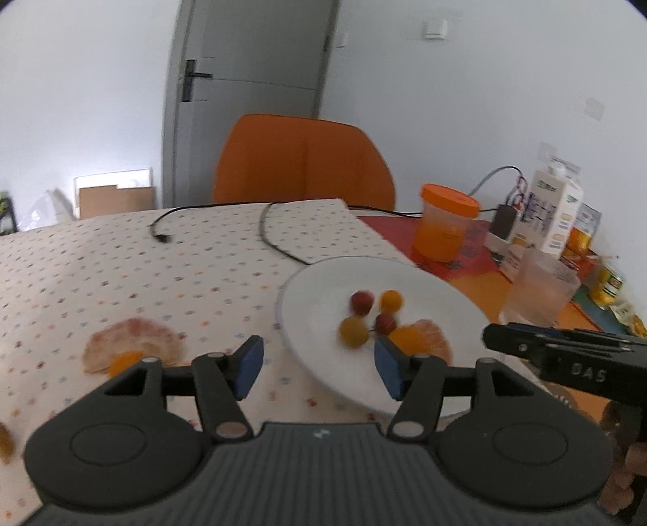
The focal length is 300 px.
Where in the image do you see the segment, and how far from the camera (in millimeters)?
[439, 340], 250 millimeters

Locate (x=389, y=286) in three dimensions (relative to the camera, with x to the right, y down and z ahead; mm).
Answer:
(75, 17, 325)

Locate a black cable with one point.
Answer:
[286,253]

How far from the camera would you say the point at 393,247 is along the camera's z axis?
45.3cm

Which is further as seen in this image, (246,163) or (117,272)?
(246,163)

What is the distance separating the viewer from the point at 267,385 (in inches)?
8.36

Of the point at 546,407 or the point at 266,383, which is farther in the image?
the point at 266,383

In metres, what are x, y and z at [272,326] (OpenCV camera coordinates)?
(-0.044, 0.050, 0.267)

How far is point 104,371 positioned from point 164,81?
154.4 centimetres

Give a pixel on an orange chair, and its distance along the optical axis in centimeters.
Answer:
(303, 162), 73.3 centimeters

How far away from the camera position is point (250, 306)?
0.285m

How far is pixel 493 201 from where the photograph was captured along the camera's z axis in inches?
30.83

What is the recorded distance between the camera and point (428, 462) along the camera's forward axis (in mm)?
47

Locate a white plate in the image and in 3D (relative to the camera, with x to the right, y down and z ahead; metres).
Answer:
(425, 279), at (0.116, 0.010, 0.323)

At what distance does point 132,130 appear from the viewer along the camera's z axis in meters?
1.201

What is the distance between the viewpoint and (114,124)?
1129mm

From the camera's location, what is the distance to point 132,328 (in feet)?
0.675

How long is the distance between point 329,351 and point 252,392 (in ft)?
0.239

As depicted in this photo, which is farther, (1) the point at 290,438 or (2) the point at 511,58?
(2) the point at 511,58

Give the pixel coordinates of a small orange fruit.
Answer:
(125, 360)

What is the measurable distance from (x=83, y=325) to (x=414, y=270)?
352 mm

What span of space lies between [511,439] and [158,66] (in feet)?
5.620
